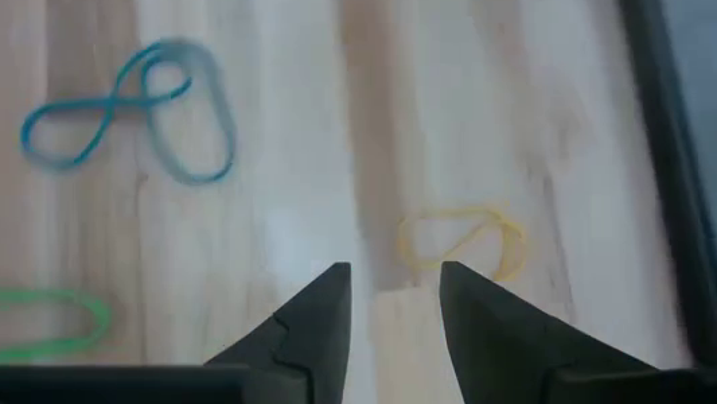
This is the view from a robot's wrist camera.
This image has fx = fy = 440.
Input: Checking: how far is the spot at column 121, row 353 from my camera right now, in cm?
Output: 17.1 centimeters
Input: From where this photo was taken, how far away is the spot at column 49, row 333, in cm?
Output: 16.3 centimeters
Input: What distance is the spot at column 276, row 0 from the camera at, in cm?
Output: 22.3 centimeters
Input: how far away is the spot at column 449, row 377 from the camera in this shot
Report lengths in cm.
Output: 22.1 centimeters
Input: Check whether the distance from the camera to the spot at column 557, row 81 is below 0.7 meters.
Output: Yep
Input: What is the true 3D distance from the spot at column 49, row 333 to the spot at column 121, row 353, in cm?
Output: 2.7 centimeters
